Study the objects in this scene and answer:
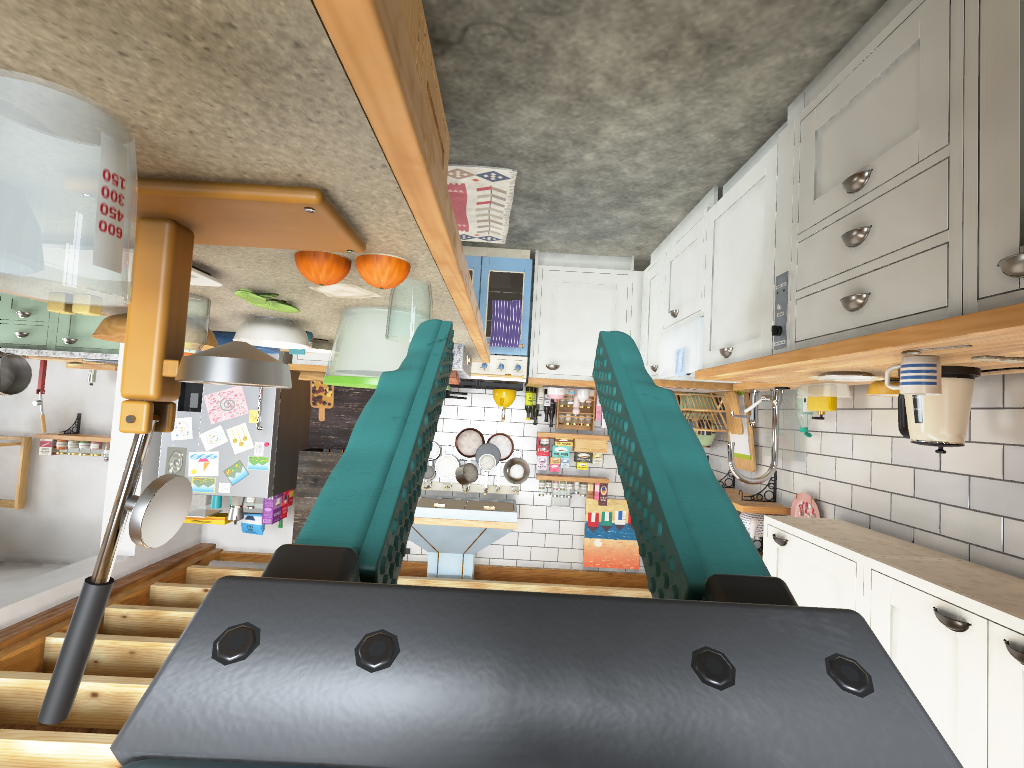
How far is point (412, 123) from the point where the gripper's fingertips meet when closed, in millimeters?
248

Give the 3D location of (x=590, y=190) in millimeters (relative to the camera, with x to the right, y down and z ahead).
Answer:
(385, -950, 2435)

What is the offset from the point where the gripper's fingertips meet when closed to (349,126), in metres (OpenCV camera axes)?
(-0.117, -0.166, 0.175)

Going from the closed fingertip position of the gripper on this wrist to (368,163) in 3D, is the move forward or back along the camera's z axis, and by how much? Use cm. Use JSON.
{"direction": "forward", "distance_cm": 22.6}

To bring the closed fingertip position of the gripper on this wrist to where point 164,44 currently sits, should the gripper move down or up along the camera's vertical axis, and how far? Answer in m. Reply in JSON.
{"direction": "up", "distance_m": 0.174}

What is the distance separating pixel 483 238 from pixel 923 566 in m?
2.65

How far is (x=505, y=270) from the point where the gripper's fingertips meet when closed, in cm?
325.1

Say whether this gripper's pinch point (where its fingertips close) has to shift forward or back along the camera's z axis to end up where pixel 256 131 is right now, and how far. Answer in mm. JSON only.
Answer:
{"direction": "forward", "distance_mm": 188}

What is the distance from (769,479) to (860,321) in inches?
67.60

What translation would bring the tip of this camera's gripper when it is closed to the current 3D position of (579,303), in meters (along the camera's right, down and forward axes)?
(0.455, -0.536, 3.207)

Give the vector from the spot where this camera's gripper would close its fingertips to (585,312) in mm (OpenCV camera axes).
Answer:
(495, -474, 3204)

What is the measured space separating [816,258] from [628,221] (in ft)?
4.81

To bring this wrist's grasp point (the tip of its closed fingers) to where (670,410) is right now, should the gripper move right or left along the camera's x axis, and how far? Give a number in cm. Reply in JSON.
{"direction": "right", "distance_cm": 3.5}

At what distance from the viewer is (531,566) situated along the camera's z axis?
3849 mm

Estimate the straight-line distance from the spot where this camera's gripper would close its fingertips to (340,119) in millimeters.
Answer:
265

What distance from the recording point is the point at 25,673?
204.3cm

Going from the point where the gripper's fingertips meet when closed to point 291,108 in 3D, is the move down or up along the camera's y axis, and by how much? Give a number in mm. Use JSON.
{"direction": "up", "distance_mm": 169}

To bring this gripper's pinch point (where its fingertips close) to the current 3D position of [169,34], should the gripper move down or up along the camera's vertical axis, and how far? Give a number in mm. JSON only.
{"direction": "up", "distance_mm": 174}

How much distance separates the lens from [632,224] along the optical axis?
2.83 metres

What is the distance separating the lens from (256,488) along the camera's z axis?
123.78 inches
